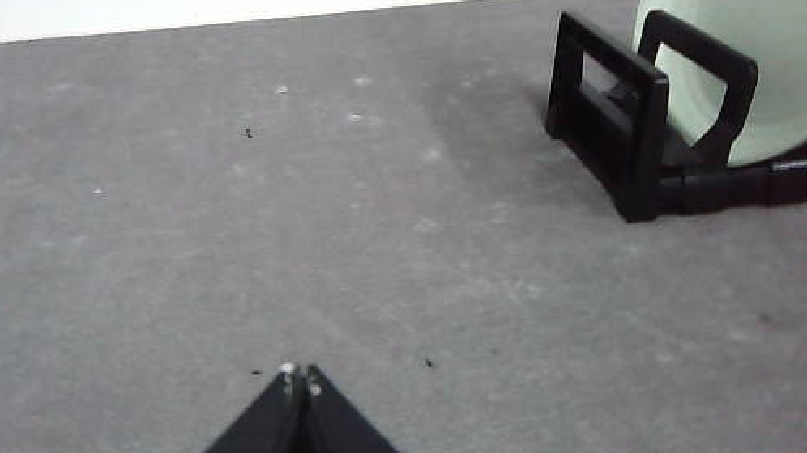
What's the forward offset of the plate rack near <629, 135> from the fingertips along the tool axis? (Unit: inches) The plate rack near <629, 135> is 10.6 inches ahead.
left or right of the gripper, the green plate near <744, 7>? The green plate near <744, 7>? right.
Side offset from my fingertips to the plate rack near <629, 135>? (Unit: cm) 17.3 centimeters to the right, approximately.
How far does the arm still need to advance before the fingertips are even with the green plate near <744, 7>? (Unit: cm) 33.6 centimeters or so.
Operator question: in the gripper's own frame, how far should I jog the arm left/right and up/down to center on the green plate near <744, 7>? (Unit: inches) Move the gripper 10.2 inches to the right and 2.0 inches up.
